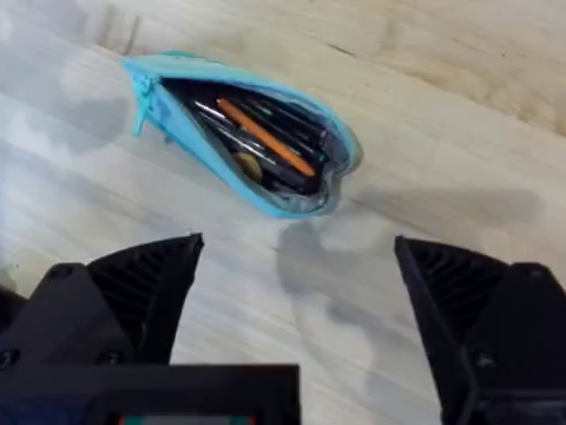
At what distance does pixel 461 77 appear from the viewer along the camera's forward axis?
1.341 ft

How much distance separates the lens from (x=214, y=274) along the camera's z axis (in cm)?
45.5

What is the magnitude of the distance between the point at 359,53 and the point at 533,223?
0.768 ft

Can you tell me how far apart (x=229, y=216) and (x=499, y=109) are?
0.285 m

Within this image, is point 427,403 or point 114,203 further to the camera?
point 114,203

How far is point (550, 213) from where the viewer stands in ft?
1.311

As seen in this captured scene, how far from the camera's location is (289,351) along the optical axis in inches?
17.53

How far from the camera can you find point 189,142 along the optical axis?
0.407 m

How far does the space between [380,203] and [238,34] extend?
0.225 metres

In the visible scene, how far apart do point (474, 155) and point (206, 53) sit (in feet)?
0.944

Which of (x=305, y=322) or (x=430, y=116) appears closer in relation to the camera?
(x=430, y=116)

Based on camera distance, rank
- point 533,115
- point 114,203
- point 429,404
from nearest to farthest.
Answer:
1. point 533,115
2. point 429,404
3. point 114,203

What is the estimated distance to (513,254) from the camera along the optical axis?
0.406 meters

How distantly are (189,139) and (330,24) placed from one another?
0.601 feet

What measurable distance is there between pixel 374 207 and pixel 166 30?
285mm

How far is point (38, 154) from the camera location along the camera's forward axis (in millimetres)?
483

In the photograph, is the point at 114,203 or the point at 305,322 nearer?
the point at 305,322

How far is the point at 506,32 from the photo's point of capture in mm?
401

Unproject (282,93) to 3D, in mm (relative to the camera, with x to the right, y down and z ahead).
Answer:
(0, -96, 348)

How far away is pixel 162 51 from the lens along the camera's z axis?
456 mm

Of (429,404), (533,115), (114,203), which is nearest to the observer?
(533,115)

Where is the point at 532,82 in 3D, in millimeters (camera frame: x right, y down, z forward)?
(235, -123, 399)

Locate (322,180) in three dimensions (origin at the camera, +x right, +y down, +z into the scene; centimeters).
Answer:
(3.7, -3.0, 39.9)
